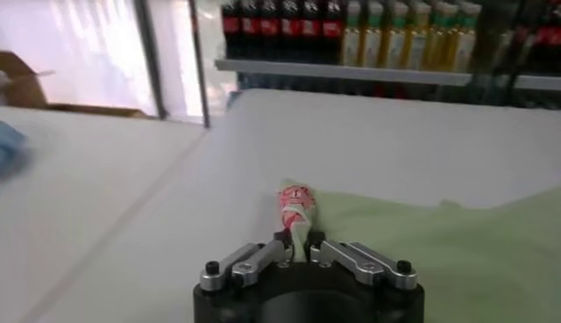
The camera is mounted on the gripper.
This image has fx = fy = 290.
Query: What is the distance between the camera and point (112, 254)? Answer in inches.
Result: 8.9 in.
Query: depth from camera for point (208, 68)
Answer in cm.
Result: 172.7 cm.
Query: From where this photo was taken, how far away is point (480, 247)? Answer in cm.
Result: 24.0 cm.
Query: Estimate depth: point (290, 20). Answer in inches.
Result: 38.3 in.
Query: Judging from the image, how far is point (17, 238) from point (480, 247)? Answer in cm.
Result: 38.8 cm.
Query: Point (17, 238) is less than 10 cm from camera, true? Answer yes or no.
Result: No.
